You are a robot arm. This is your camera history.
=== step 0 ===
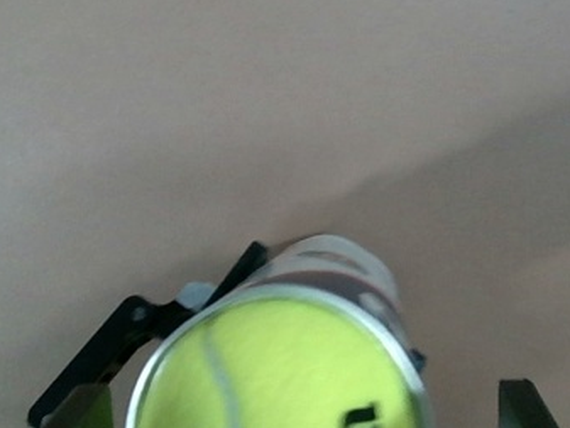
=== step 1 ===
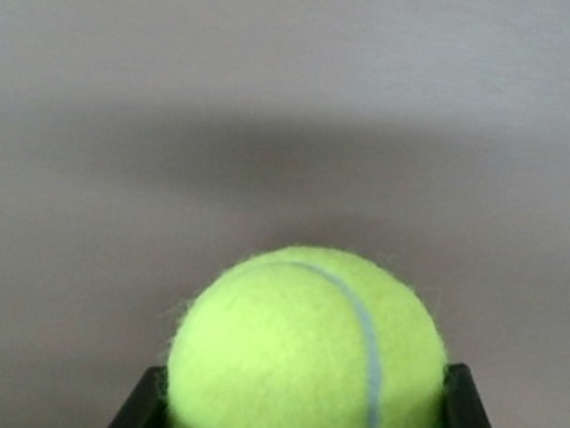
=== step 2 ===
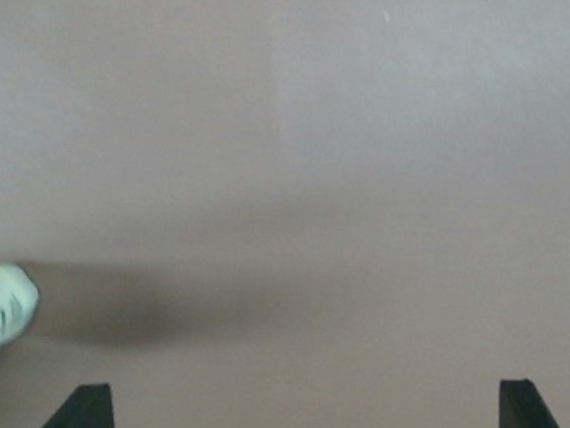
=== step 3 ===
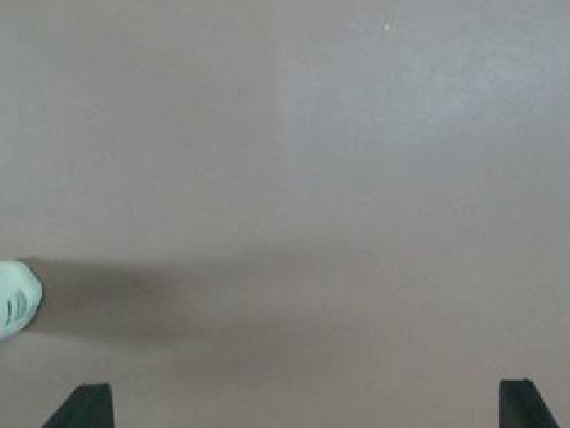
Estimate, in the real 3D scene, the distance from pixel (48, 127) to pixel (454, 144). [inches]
15.7
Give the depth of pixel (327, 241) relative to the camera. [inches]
25.4
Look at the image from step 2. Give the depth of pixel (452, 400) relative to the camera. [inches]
24.9
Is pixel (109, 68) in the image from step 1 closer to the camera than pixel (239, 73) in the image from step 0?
Yes.
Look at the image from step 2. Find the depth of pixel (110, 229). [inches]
25.5
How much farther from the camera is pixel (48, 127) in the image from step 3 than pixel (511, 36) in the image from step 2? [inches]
3.5
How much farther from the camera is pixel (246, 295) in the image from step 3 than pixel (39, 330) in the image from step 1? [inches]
13.9
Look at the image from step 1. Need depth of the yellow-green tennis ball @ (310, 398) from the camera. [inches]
5.3
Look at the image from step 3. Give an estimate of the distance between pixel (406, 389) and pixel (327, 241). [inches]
6.5
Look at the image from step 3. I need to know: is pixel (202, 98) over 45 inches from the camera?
No.
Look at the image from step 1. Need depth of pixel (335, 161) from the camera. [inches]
10.6
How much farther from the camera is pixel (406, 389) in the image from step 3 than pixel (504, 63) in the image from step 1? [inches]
15.7
